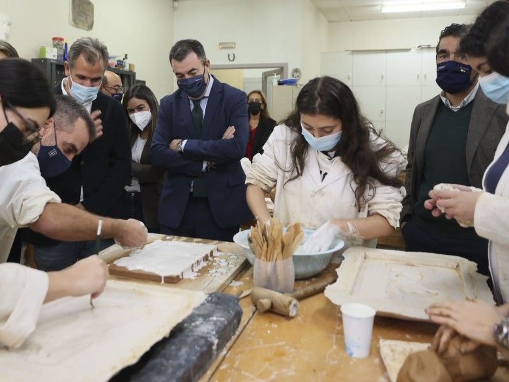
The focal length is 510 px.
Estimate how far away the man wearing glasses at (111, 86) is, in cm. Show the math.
Opposite edges: (105, 70), (119, 102)
Actual size ≈ 27.3 cm
Size in pixels = √((119 − 105)² + (102 − 70)²) = 35 px
Distance = focal length × actual size / size in pixels = 510 × 27.3 / 35 = 397.8 cm
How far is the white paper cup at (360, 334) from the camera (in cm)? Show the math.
Opposite edges: (357, 303), (357, 358)
Actual size ≈ 13.4 cm
Size in pixels = 358 − 303 = 55 px
Distance = focal length × actual size / size in pixels = 510 × 13.4 / 55 = 124.3 cm
